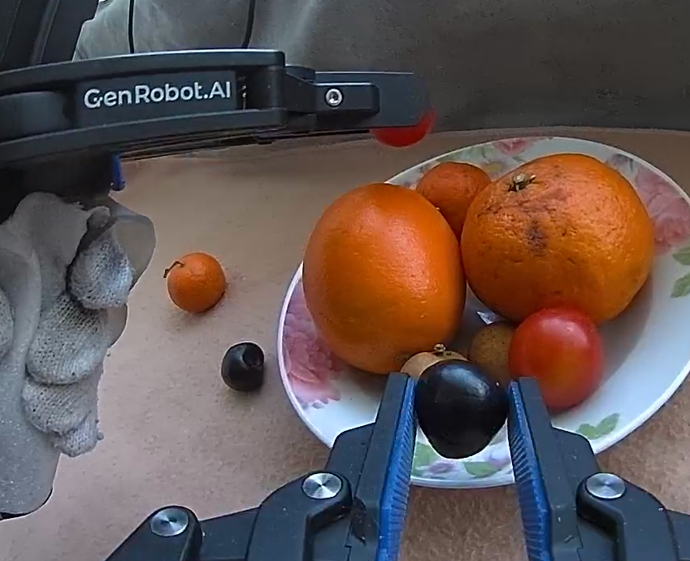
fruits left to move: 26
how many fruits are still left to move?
26 fruits
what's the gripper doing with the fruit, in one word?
sorting
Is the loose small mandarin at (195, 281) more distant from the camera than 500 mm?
No.
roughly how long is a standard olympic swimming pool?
50 metres
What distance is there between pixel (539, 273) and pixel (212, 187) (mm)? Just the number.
339
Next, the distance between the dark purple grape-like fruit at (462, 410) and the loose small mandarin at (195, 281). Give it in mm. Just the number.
219
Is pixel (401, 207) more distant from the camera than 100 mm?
Yes.
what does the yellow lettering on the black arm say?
it's white, and says GenRobot.AI
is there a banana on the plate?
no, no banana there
